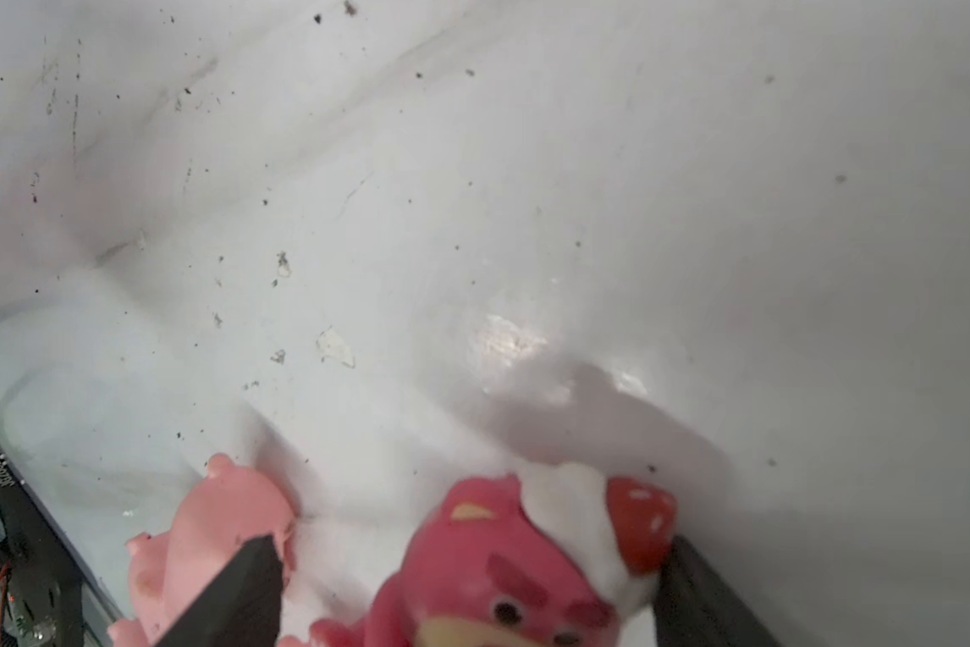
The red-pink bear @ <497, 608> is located 1.3 cm from the end effector's fingertips.
